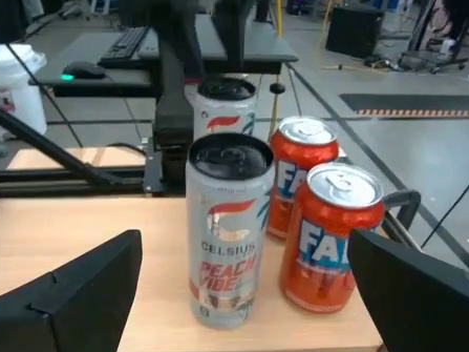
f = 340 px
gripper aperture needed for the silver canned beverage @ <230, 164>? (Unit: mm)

Somewhere near 54 millimetres.

